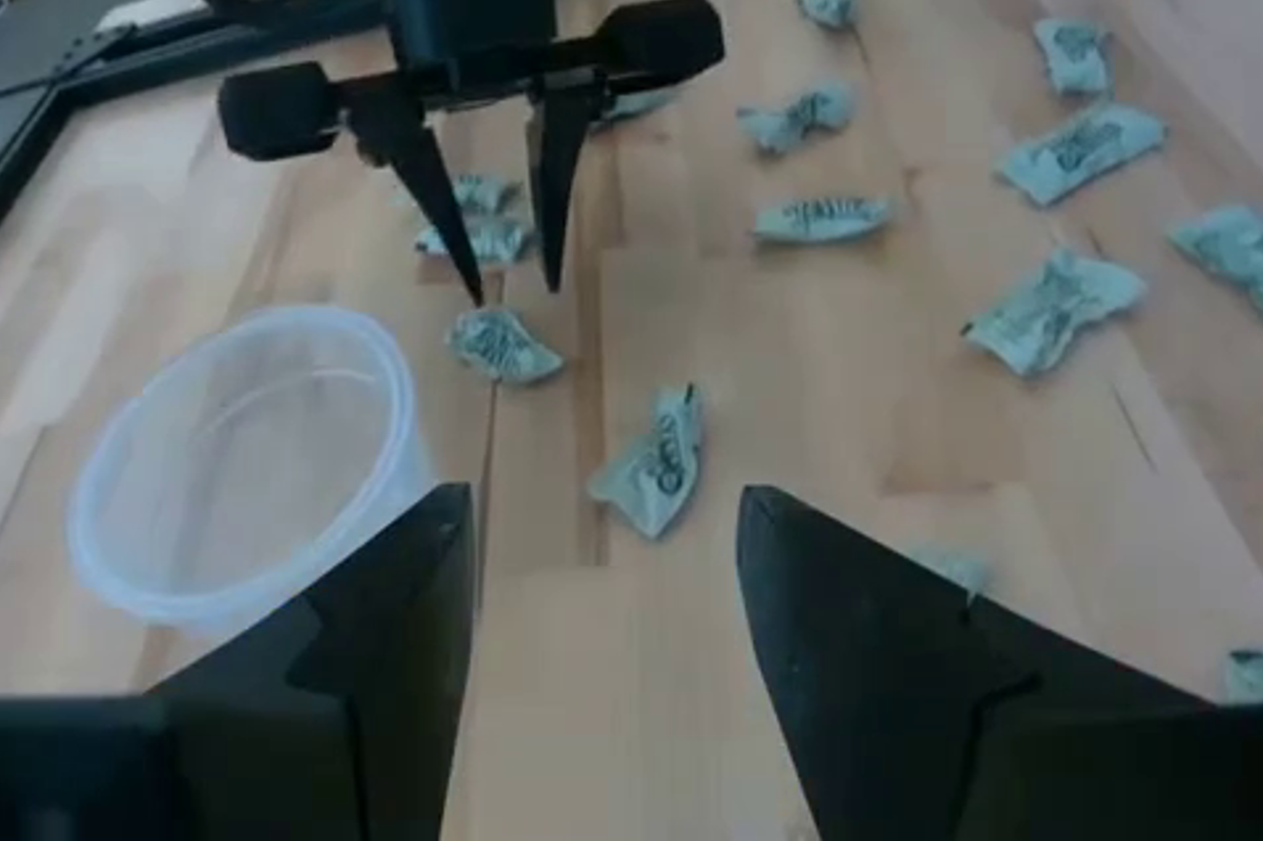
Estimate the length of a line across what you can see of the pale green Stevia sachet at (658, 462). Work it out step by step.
True size ≈ 4.5 cm
Edge pixels: (624, 511), (700, 406)
Apparent size = √((700 - 624)² + (511 - 406)²) = 130 px
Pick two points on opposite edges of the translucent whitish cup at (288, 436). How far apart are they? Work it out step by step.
True size ≈ 10.2 cm
Edge pixels: (92, 588), (397, 352)
Apparent size = √((397 - 92)² + (588 - 352)²) = 386 px
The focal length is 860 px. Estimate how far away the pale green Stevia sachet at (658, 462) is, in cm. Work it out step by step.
Depth = focal length · true size / apparent size = 860 · 4.5 / 130 = 29.8 cm
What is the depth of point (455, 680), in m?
0.090
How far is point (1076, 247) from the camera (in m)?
0.309
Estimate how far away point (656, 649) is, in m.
0.257
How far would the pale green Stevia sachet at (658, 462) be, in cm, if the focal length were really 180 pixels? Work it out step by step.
Depth = focal length · true size / apparent size = 180 · 4.5 / 130 = 6.2 cm
